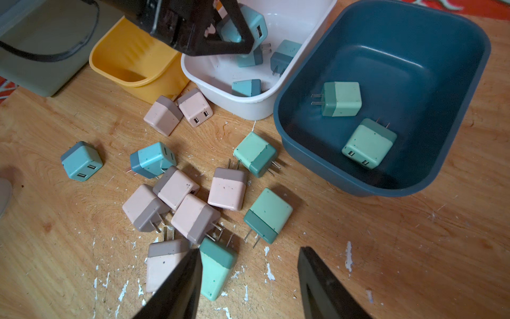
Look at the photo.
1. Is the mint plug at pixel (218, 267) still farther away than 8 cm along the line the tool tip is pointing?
No
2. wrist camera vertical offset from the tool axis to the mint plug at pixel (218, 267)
That's 9.6 cm down, gripper frame.
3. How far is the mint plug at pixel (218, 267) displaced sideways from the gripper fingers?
Roughly 3.4 cm to the left.
